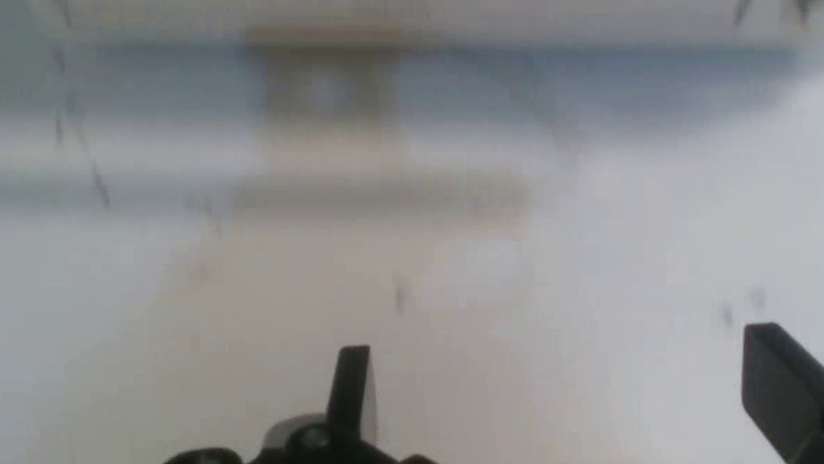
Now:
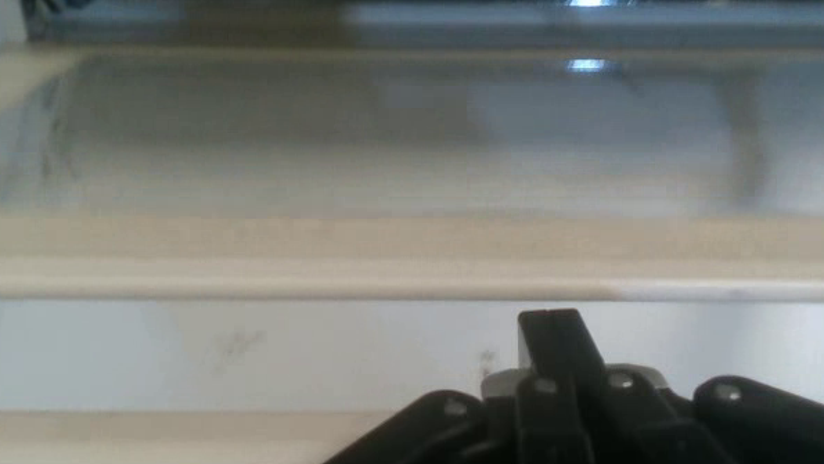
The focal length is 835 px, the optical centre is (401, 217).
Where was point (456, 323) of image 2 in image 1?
[375, 259]
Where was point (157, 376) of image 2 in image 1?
[129, 293]
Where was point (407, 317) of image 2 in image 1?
[336, 254]
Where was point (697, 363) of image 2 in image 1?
[575, 297]
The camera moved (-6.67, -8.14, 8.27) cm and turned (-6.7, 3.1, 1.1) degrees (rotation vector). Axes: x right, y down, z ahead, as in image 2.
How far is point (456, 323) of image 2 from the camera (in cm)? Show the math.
In image 1: (375, 259)
Lens distortion: small
With the camera's turn undone = (375, 259) rotated by (6.7, -3.1, -1.1) degrees = (329, 162)
Disparity in y = 162 - 323 = -161 px
Pixels from centre = 162 - 217 = -55 px
Depth = (focal length * move down - pixels from centre * move ahead) / disparity = (835 * (-8.14) - (-55) * 8.27) / (-161) = (-6796.9 - (-454.85)) / (-161) = -6342.05 / (-161) = 39.4 cm
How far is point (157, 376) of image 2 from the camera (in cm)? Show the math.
In image 1: (129, 293)
Lens distortion: small
With the camera's turn undone = (129, 293) rotated by (6.7, -3.1, -1.1) degrees = (80, 201)
Disparity in y = 201 - 376 = -175 px
Pixels from centre = 201 - 217 = -16 px
Depth = (focal length * move down - pixels from centre * move ahead) / disparity = (835 * (-8.14) - (-16) * 8.27) / (-175) = (-6796.9 - (-132.32)) / (-175) = -6664.58 / (-175) = 38.1 cm
